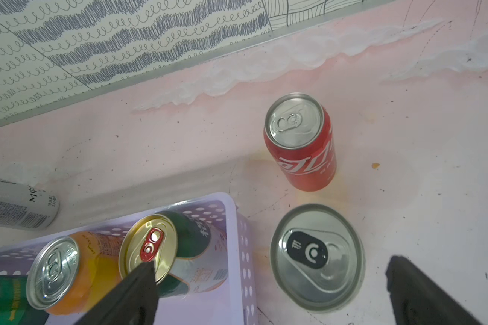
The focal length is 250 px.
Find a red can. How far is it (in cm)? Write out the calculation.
Location: (297, 128)
Edges: (266, 146), (332, 138)
Apparent size = sqrt((332 - 266)^2 + (146 - 138)^2) = 66 px
Actual size ≈ 5.9 cm
Distance from the camera = focal length * actual size / apparent size = 250 * 5.9 / 66 = 22.3 cm
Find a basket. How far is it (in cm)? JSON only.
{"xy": [207, 322], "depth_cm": 27.6}
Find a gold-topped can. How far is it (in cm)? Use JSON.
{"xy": [169, 239], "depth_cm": 20.7}
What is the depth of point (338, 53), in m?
0.39
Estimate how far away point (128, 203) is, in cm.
37.7
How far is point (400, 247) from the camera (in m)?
0.26
